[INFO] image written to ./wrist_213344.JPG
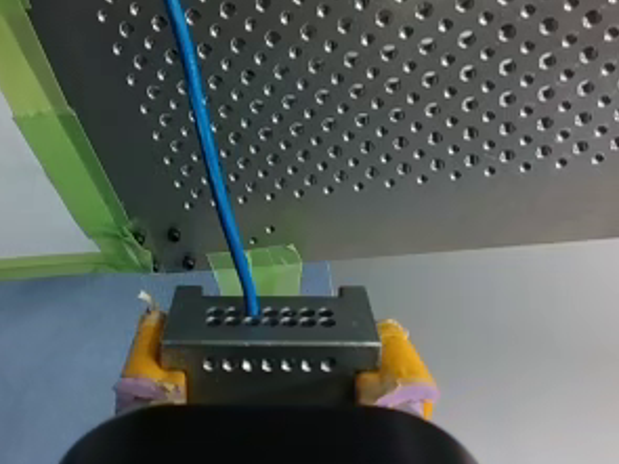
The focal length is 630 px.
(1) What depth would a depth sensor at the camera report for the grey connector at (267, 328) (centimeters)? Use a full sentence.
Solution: From the viewpoint of this photo, the grey connector at (267, 328) is 12.0 centimetres away.
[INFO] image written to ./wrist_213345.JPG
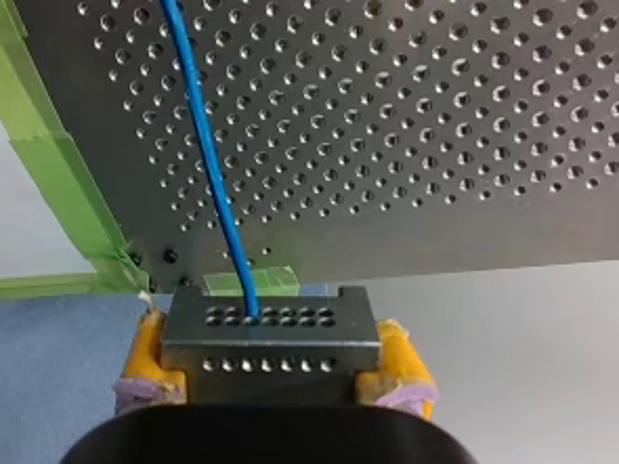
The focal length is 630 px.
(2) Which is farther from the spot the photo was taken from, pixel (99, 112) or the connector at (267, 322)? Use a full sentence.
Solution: Seen from the camera, of pixel (99, 112) and the connector at (267, 322) the further one is pixel (99, 112).
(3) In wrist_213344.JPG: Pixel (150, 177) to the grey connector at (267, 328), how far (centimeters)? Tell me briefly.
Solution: Straight-line distance, pixel (150, 177) to the grey connector at (267, 328): 32.5 centimetres.
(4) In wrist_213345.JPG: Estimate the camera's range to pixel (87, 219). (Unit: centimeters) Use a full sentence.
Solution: The camera is separated from pixel (87, 219) by 44.2 centimetres.
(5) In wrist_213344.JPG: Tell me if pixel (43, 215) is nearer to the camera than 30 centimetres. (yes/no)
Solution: no
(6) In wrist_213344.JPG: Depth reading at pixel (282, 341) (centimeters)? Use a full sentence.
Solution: Pixel (282, 341) has a depth from the camera of 11.6 centimetres.
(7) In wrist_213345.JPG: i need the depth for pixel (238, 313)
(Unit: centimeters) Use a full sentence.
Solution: From where the picture was taken, pixel (238, 313) is about 12.4 centimetres away.
